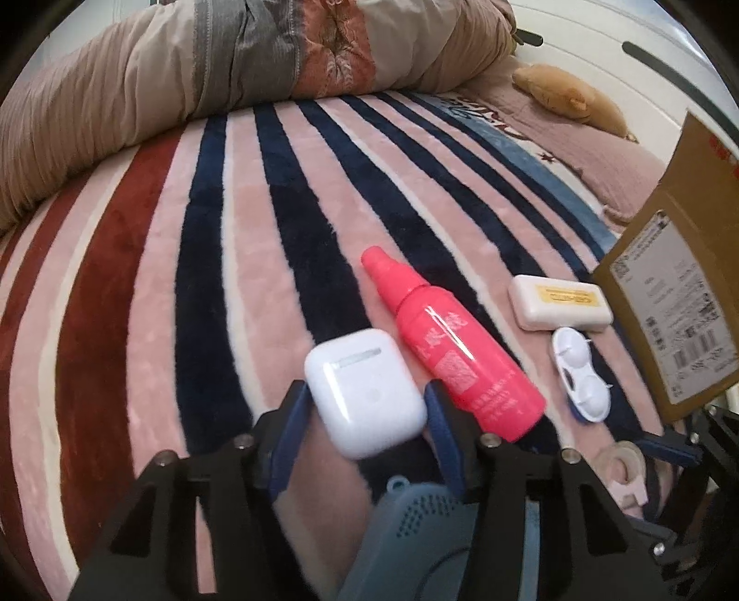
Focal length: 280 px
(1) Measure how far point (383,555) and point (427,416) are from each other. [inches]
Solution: 2.3 in
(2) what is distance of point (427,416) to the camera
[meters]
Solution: 0.107 m
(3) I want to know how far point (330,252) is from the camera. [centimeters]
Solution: 16.3 cm
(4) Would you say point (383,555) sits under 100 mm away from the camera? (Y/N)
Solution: Y
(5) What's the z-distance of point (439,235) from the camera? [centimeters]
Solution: 18.4 cm
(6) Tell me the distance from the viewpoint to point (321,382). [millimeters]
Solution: 107 mm
